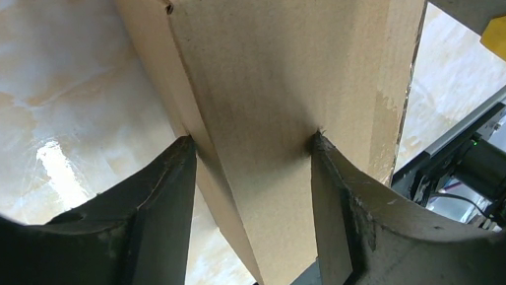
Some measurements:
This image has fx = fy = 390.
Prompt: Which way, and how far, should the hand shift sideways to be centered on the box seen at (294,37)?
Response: right by 0.4 inches

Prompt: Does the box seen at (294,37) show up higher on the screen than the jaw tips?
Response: yes

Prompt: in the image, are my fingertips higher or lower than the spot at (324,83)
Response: lower

